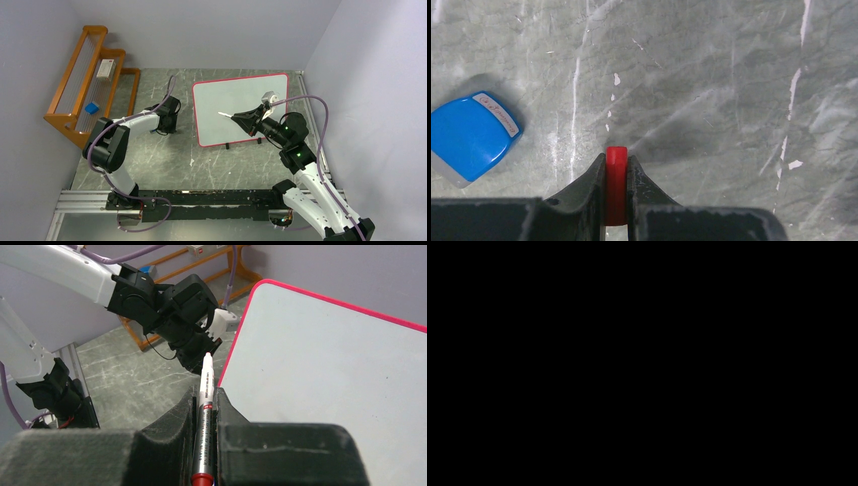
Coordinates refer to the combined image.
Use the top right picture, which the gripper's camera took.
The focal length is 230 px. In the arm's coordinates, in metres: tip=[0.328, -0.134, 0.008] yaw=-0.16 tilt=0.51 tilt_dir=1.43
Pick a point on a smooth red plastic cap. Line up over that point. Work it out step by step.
Smooth red plastic cap: at (616, 189)
Where the gripper would land: (619, 155)
Error right in the picture ≈ 0.000 m
Error up in the picture ≈ 0.004 m
Picture right, in the arm's axes = (cos(yaw), sin(yaw)) = (cos(-0.16), sin(-0.16)) = (0.987, -0.159)
Picture up, in the arm's axes = (-sin(yaw), cos(yaw)) = (0.159, 0.987)
Move = error right × picture right + error up × picture up = 0.000 × (0.987, -0.159) + 0.004 × (0.159, 0.987) = (0.001, 0.004) m
Goal = tip + move = (0.328, -0.134) + (0.001, 0.004) = (0.329, -0.130) m
Length of the move = √(0.001² + 0.004²) = 0.004 m
Lined up before the move (within 0.02 m)? 0.004 < 0.02, so yes
